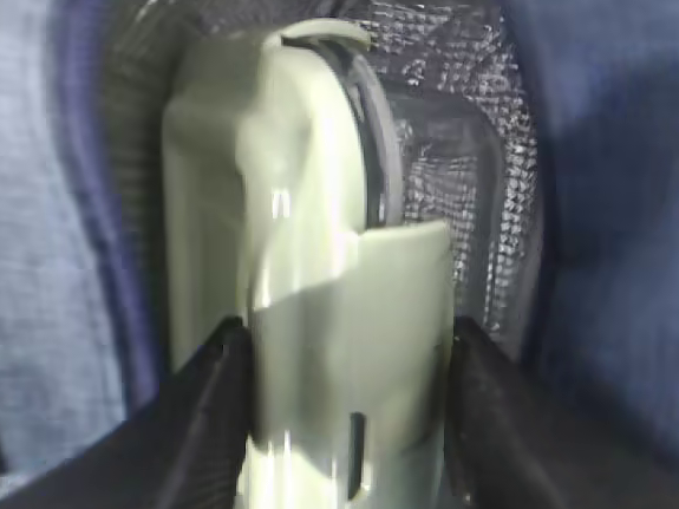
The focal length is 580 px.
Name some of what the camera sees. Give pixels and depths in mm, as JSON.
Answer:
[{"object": "lunch box", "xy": [313, 262], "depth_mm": 96}]

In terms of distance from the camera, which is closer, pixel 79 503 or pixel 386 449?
pixel 79 503

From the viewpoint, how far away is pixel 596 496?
0.062 metres

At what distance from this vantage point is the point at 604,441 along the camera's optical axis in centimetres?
7.4

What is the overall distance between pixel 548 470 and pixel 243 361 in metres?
0.053

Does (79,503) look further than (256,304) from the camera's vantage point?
No

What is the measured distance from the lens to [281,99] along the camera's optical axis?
99mm

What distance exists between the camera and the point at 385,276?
0.095 meters

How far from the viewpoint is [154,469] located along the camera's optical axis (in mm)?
69

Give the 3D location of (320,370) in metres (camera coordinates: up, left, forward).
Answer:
(-0.020, 0.003, 0.099)

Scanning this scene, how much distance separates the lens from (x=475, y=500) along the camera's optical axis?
9.1 centimetres

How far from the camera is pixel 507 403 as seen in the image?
0.275 feet

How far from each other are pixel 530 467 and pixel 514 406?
15 mm

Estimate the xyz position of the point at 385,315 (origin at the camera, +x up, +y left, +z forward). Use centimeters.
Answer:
(-1.0, -0.8, 9.6)

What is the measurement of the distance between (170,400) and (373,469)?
39 mm

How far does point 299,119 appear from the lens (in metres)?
0.096

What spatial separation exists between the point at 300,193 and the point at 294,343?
0.086ft
